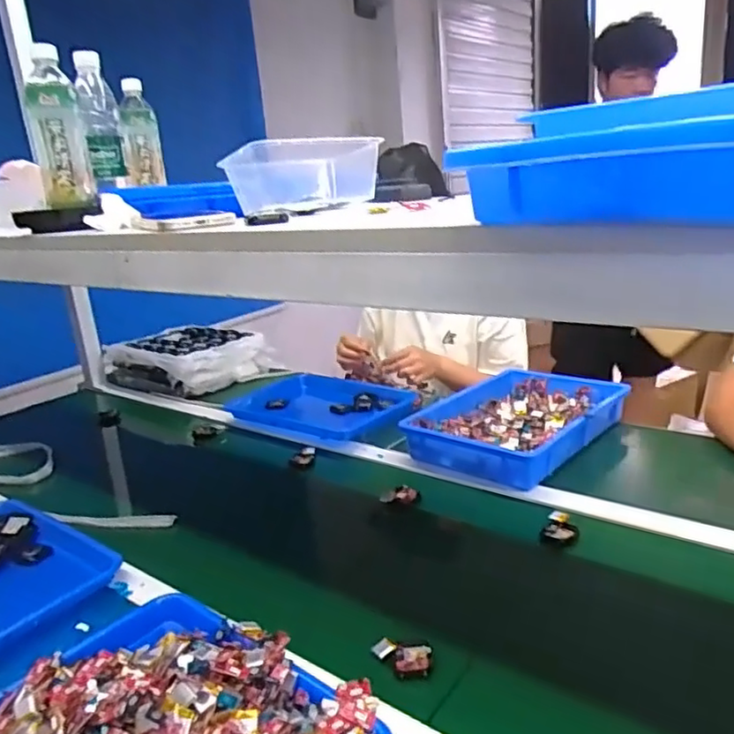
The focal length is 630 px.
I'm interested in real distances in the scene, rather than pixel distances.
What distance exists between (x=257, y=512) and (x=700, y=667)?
61.5cm

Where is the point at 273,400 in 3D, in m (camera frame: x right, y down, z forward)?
(-0.189, 0.069, 1.284)

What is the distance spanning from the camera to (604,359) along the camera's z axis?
2122 mm

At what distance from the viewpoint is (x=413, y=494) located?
0.90m

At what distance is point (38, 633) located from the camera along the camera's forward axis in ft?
2.23

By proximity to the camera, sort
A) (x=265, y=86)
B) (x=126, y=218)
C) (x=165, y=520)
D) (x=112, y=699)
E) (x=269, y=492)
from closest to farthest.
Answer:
(x=112, y=699)
(x=126, y=218)
(x=165, y=520)
(x=269, y=492)
(x=265, y=86)

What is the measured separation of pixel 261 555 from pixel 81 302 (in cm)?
83.1

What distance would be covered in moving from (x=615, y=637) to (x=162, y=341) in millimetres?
1135

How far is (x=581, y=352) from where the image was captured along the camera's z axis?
7.061 feet

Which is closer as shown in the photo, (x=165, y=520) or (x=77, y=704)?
(x=77, y=704)

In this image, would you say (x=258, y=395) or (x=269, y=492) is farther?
(x=258, y=395)

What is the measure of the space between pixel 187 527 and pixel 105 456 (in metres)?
0.78

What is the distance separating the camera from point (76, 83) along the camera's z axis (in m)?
0.80

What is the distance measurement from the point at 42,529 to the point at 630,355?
1831 mm

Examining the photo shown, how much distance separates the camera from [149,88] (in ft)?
5.69

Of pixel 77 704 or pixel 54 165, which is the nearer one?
pixel 77 704

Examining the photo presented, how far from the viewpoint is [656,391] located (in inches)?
82.68

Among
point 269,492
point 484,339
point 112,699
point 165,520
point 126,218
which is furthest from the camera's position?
point 484,339

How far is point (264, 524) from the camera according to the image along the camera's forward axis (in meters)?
0.98

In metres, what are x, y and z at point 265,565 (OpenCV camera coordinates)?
(-0.157, 0.307, 0.983)

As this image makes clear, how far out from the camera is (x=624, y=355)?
82.89 inches

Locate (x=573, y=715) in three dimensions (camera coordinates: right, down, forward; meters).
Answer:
(0.174, 0.293, 0.533)

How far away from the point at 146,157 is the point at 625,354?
1663mm
